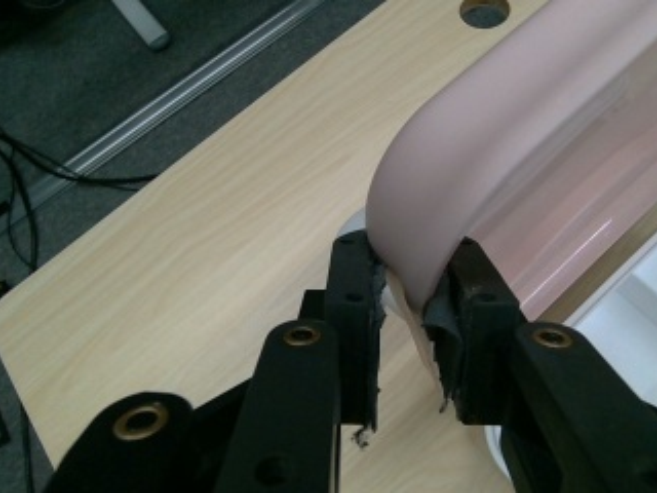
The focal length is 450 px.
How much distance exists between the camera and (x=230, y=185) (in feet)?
1.367

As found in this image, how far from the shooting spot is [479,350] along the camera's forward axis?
7.8cm

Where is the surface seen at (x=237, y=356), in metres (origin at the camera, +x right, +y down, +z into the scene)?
(-0.071, 0.086, 0.358)

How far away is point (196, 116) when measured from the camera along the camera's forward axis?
1.303 meters

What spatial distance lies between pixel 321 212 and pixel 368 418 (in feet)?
1.022

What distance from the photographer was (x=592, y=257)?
0.201 m

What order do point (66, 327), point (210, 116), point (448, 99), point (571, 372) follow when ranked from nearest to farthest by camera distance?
point (571, 372), point (448, 99), point (66, 327), point (210, 116)

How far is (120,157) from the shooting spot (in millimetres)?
1296

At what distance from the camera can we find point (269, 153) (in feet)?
1.383

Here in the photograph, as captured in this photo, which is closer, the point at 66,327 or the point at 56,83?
the point at 66,327

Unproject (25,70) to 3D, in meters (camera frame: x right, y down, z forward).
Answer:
(-0.952, -0.555, 1.483)

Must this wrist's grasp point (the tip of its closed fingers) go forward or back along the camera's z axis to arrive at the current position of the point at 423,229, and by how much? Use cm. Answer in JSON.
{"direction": "back", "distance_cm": 2.6}

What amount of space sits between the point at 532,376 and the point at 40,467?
1.302m

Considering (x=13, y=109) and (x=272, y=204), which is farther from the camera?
(x=13, y=109)

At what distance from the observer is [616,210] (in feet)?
0.663

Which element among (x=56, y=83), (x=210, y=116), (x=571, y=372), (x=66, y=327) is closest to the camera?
(x=571, y=372)

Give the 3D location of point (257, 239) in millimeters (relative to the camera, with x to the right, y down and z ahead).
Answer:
(-60, -6, 391)

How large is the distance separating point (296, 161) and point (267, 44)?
1087 mm

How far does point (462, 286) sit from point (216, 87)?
1.374 metres

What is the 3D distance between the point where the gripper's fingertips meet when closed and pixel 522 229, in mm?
106

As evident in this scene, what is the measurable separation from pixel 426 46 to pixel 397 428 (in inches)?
13.80

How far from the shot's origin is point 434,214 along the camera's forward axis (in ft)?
0.276

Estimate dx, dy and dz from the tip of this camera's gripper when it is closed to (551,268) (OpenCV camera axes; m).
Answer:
(0.084, 0.002, 0.085)

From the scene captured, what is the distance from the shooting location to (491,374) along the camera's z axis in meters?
0.079

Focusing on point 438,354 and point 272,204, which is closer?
point 438,354

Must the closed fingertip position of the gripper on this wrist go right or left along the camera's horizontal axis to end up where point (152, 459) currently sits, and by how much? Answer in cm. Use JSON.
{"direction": "left", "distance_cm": 4.0}

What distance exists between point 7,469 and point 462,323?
53.08 inches
